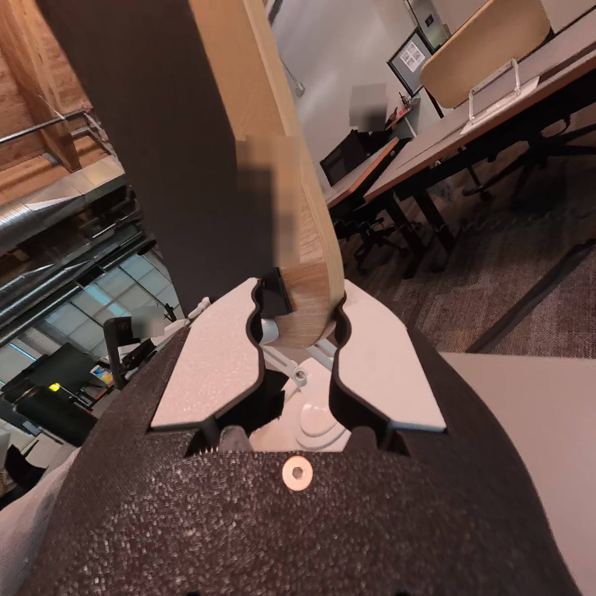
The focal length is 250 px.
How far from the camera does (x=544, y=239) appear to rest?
1210 mm

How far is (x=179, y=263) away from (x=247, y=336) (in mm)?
225

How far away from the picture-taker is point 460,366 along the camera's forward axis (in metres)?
0.243

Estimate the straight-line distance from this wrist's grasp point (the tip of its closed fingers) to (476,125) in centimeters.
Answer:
122.0

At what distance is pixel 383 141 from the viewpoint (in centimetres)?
343.4

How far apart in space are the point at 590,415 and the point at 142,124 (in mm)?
381

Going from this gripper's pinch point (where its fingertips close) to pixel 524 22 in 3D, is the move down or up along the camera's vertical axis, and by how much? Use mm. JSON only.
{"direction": "up", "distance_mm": 879}

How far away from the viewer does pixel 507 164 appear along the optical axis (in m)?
2.016

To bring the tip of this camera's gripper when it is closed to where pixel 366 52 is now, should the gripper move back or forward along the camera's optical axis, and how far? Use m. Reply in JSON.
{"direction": "forward", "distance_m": 3.112}

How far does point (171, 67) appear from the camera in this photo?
0.144 m

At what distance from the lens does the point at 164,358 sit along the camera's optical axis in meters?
0.080

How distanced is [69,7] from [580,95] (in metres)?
1.286

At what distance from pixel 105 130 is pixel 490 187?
8.048 feet

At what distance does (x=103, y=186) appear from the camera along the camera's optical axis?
330.2 centimetres

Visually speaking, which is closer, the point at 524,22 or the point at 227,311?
the point at 227,311

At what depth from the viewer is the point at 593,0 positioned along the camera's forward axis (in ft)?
10.298

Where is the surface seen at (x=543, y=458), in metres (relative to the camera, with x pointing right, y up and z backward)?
(0.157, -0.103, -0.160)

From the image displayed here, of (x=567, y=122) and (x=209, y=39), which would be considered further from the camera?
(x=567, y=122)

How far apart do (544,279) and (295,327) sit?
1.398 meters

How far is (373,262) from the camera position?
2343 mm

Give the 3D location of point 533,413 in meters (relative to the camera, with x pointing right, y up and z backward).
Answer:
(0.170, -0.083, -0.180)

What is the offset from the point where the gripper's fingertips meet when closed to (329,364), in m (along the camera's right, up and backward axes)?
(0.029, -0.070, -0.088)

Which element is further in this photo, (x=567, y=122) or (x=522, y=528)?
(x=567, y=122)

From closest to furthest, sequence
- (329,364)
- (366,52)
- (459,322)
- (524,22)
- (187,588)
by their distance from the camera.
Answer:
(187,588)
(329,364)
(524,22)
(459,322)
(366,52)

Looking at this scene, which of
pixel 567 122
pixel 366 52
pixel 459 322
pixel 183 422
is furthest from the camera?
pixel 366 52

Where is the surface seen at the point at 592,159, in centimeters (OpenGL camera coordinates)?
(164.8, 77.7, -139.8)

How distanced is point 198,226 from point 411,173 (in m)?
1.258
